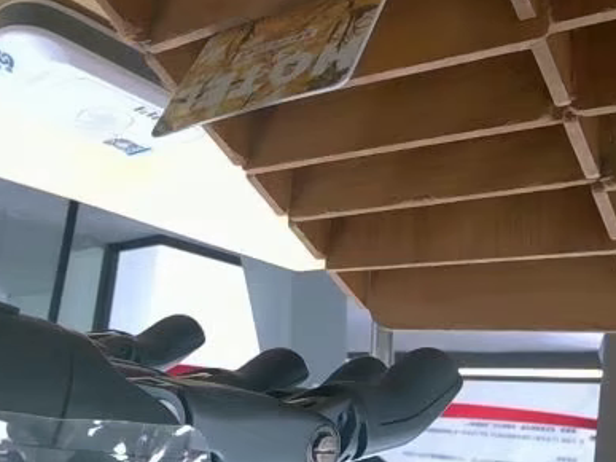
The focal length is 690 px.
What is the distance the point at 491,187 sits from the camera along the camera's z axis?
0.633 feet

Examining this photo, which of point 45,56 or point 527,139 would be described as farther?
point 45,56

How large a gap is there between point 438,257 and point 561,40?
0.279 ft

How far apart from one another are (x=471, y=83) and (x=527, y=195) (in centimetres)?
4.8

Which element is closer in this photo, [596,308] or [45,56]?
[596,308]

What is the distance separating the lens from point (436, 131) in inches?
7.12

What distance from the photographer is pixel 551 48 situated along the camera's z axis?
0.497 feet

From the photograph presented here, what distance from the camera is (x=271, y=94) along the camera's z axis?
0.135 metres

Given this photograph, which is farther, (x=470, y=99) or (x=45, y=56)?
(x=45, y=56)

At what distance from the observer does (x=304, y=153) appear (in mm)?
205

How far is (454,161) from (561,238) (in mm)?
38

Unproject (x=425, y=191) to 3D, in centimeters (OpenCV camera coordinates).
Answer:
(3.5, -1.2, 20.4)

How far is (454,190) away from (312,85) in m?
0.082

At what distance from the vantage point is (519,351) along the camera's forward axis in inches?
246.72

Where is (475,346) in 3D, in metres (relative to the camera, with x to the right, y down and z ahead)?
(1.476, 1.015, 6.158)

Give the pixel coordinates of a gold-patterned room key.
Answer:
[272,54]

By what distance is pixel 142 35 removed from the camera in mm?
185

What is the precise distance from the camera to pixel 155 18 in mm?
186
